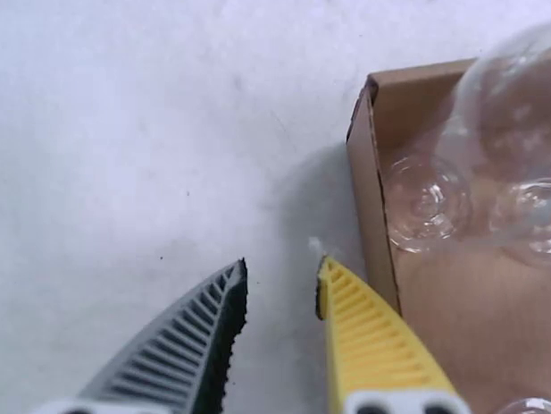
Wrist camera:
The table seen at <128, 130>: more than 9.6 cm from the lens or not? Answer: yes
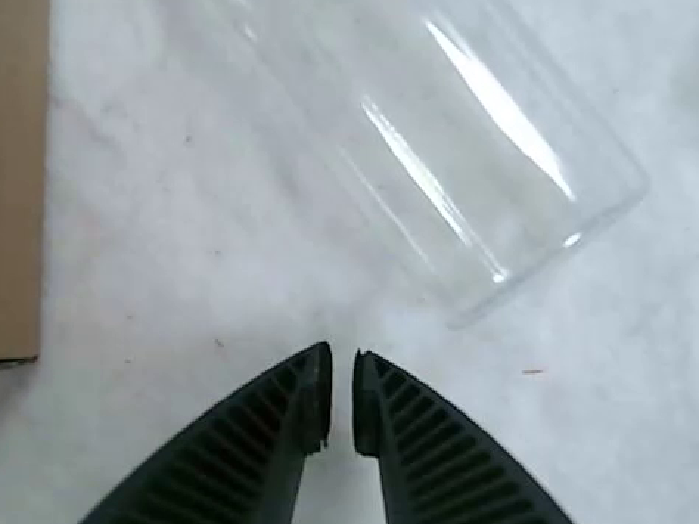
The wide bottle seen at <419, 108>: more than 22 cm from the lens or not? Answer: no
